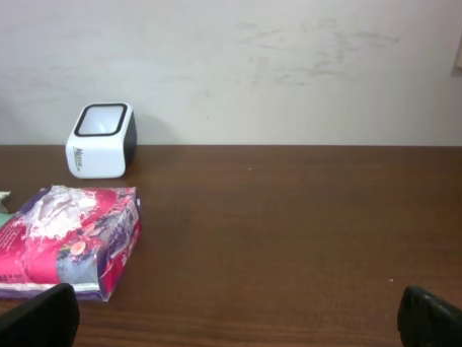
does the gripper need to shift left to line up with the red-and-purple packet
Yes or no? Yes.
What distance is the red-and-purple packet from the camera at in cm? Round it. About 30 cm.
